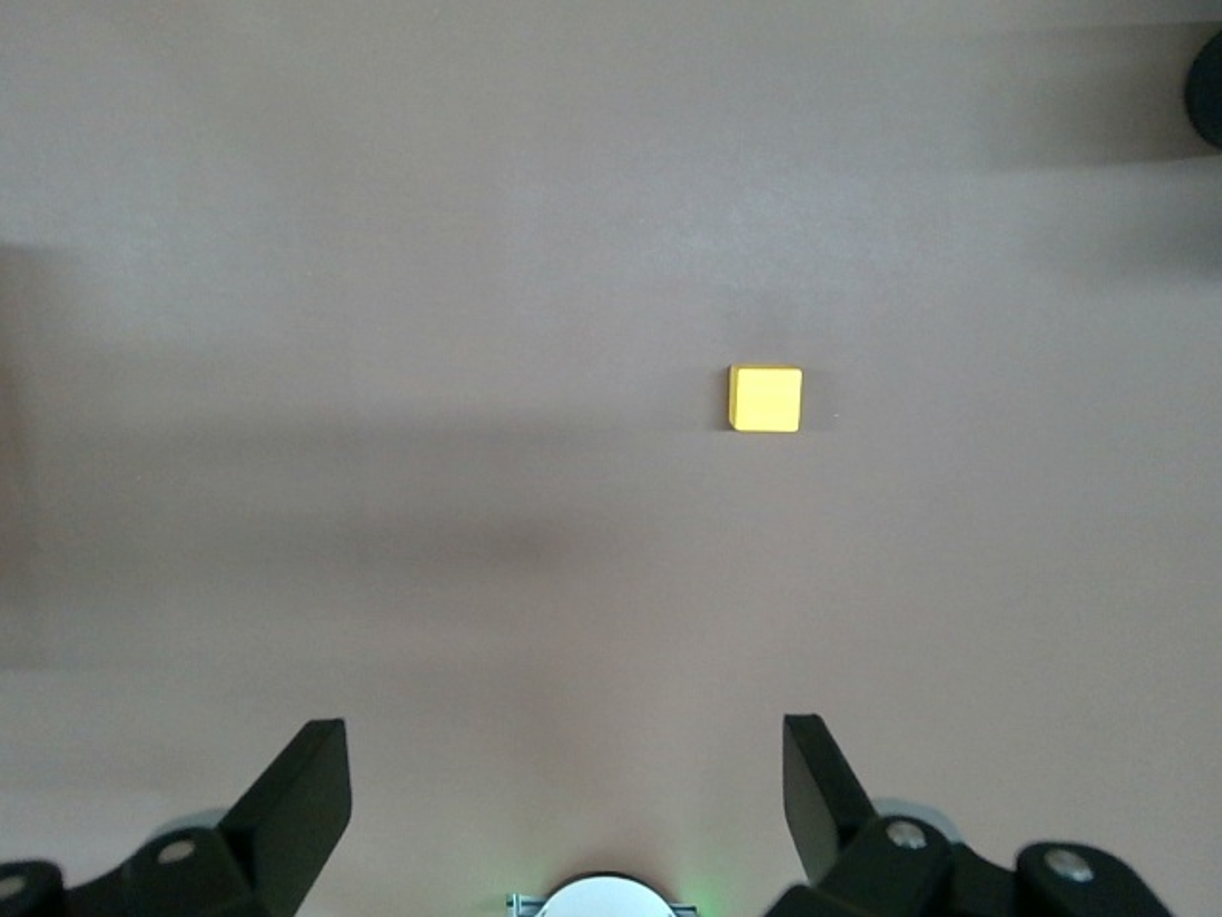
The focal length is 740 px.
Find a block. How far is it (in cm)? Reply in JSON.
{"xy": [766, 402], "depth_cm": 58.1}
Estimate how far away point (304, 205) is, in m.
0.61
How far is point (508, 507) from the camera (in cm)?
65.1
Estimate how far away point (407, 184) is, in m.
0.60
